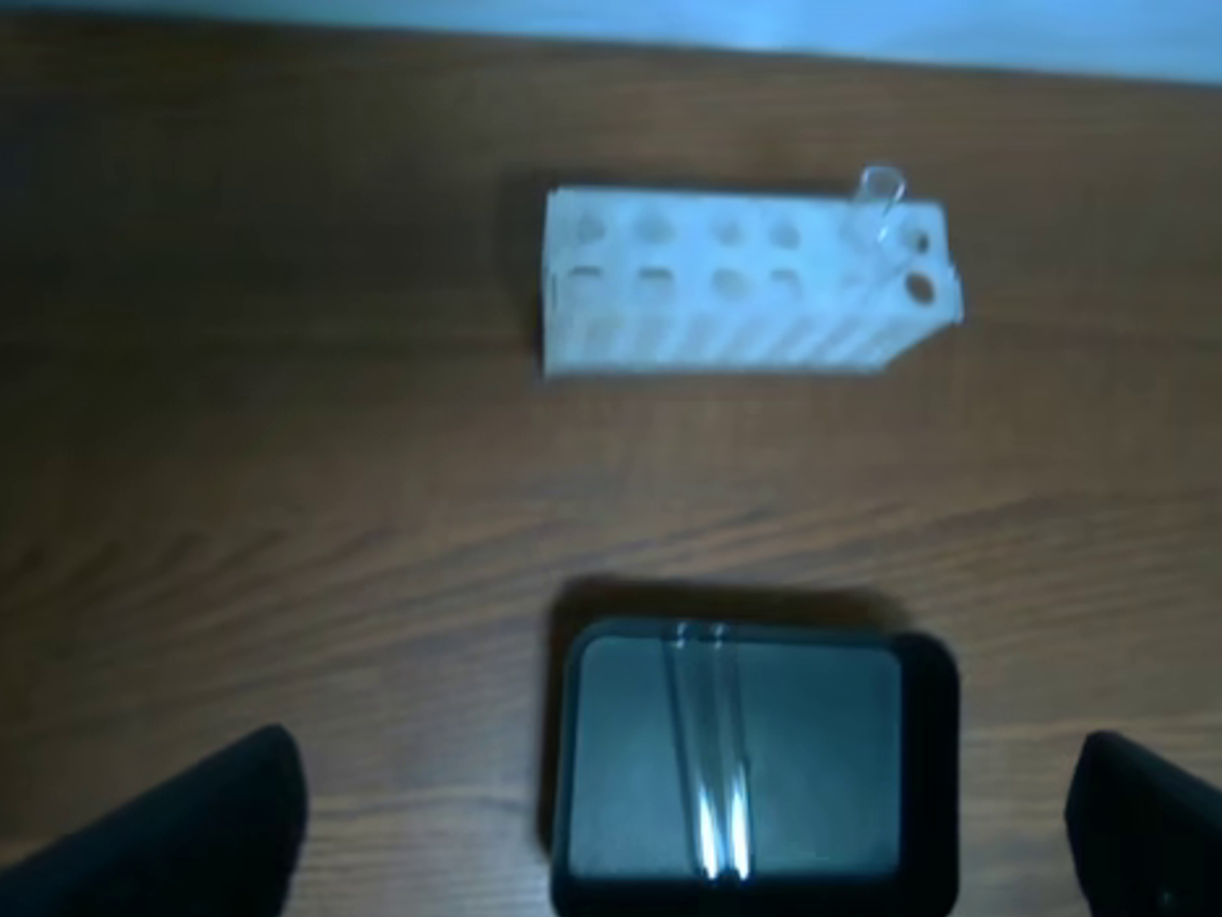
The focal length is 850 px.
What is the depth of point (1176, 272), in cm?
51.2
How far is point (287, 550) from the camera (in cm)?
38.7
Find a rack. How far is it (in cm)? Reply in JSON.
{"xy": [738, 282], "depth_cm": 36.0}
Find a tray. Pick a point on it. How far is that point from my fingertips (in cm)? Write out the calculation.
Where the fingertips would meet: pixel (682, 783), depth: about 9.6 cm
Tray: pixel (908, 785), depth: about 41.7 cm
Ahead = object depth - fingertip depth = 41.7 - 9.6 = 32.1 cm
Right of the fingertips: about 11.3 cm
Down from the fingertips: about 12.0 cm
Straight-line distance = sqrt(ahead^2 + right^2 + down^2) = sqrt(32.1^2 + 11.3^2 + 12.0^2) = 36.1 cm
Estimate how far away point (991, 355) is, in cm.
47.7
